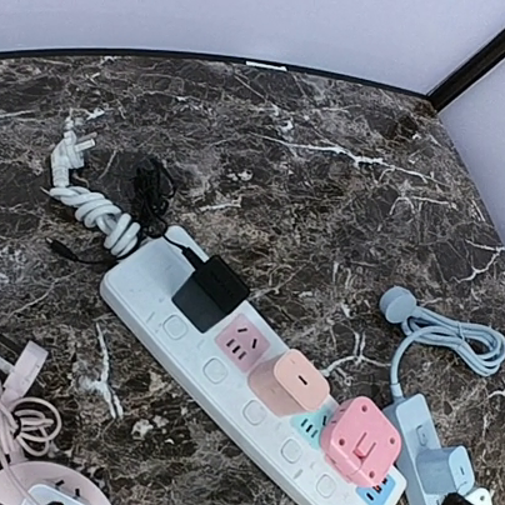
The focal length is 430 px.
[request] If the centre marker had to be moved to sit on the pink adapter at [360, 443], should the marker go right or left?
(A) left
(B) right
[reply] B
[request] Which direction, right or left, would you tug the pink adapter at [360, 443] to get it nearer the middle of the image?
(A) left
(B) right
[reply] A
